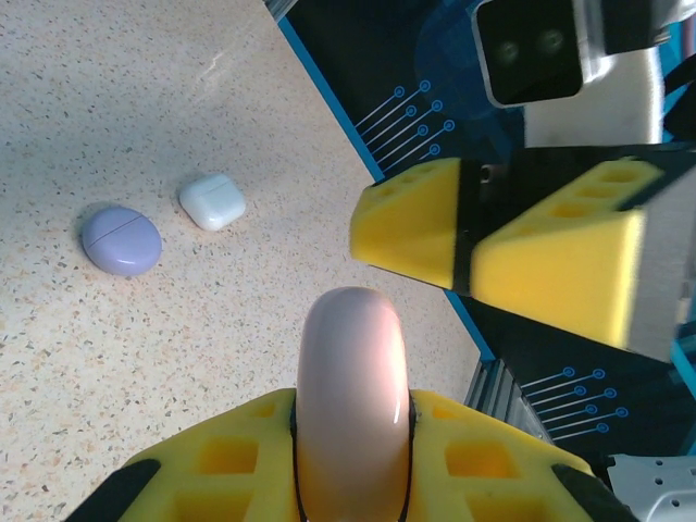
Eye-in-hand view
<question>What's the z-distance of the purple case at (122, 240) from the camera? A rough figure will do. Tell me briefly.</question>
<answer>Depth: 274 millimeters.</answer>
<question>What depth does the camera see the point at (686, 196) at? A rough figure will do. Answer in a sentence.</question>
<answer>Its depth is about 107 millimeters.</answer>
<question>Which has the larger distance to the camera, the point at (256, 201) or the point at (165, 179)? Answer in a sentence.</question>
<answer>The point at (256, 201) sits farther back.</answer>
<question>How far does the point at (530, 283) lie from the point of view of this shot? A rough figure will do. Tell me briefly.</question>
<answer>103 millimeters or so.</answer>
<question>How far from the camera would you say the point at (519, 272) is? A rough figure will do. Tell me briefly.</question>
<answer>About 103 millimeters from the camera.</answer>
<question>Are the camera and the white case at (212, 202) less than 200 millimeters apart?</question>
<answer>No.</answer>
